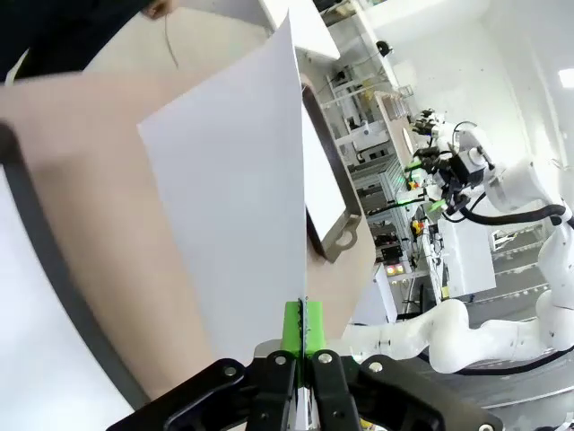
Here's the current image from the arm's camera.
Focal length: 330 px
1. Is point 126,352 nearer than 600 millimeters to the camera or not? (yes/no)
yes
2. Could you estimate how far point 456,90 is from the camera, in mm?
approximately 4114 millimeters
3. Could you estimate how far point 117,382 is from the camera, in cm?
approximately 26 centimeters
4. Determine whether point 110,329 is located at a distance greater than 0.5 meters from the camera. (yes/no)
no
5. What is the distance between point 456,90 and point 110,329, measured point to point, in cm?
approximately 513 centimeters
